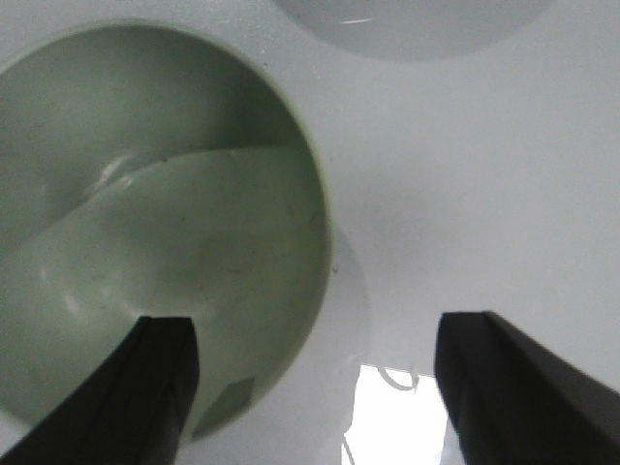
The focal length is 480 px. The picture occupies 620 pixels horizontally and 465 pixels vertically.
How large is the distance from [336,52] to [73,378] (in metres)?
0.180

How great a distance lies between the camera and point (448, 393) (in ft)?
0.333

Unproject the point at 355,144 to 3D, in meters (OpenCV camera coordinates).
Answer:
(0.022, -0.034, 0.213)

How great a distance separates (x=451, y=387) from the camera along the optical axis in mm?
99

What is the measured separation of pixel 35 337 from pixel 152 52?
0.125 metres

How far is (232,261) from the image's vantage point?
210 millimetres

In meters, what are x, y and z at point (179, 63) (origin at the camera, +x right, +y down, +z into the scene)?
(-0.046, -0.057, 0.174)

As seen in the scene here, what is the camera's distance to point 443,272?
0.688 ft

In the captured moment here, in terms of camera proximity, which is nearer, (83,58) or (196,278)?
(83,58)

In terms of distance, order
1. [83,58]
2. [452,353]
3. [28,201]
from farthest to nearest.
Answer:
1. [28,201]
2. [83,58]
3. [452,353]

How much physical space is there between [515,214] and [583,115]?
2.09 inches

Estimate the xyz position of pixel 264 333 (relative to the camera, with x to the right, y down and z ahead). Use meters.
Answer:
(-0.018, 0.048, 0.204)

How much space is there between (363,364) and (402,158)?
0.092 meters

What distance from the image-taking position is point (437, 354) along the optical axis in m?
0.108

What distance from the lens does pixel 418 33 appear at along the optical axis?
0.708 ft

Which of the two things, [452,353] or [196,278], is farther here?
[196,278]

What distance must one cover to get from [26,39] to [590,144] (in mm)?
256

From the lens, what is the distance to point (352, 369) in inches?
8.19

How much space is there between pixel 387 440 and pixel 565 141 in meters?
0.151

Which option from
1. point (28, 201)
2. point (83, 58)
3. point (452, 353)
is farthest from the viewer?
point (28, 201)

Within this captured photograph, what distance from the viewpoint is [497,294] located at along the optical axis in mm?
209

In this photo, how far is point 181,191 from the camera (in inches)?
8.38

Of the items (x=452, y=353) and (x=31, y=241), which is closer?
(x=452, y=353)
